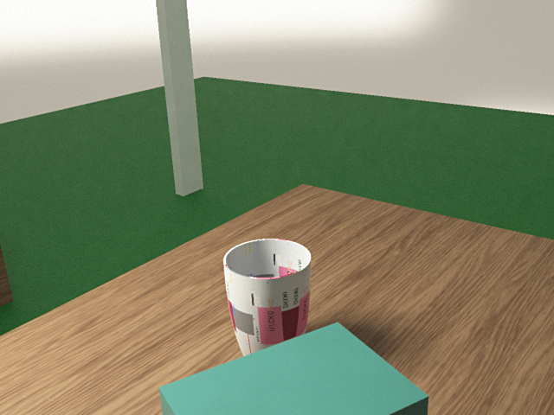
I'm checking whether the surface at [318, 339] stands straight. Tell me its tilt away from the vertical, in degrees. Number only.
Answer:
90
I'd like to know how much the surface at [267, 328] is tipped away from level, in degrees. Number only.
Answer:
84
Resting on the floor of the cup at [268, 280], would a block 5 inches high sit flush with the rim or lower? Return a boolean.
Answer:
False
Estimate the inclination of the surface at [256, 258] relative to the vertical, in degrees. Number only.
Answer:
1
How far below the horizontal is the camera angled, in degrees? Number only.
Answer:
22
